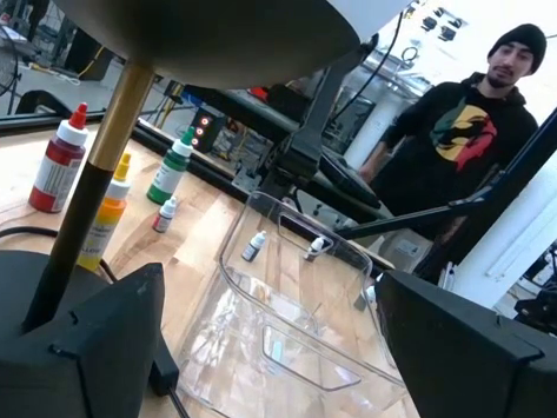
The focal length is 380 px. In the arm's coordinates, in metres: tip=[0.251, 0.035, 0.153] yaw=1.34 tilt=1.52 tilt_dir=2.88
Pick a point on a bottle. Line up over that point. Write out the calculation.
Bottle: at (65, 151)
Where the gripper would land: below the image
Error right in the image ~ -0.154 m
Error up in the image ~ 0.293 m
Image right, in the arm's axes = (cos(yaw), sin(yaw)) = (cos(1.34), sin(1.34)) = (0.229, 0.973)
Image up, in the arm's axes = (-sin(yaw), cos(yaw)) = (-0.973, 0.229)
Move = error right * image right + error up * image up = -0.154 * (0.229, 0.973) + 0.293 * (-0.973, 0.229) = (-0.320, -0.083) m
New position = tip + move = (0.251, 0.035) + (-0.320, -0.083) = (-0.069, -0.048) m
Length of the move = sqrt((-0.320)**2 + (-0.083)**2) = 0.331 m
Lined up already (within 0.02 m)? 0.331 >= 0.02, so no
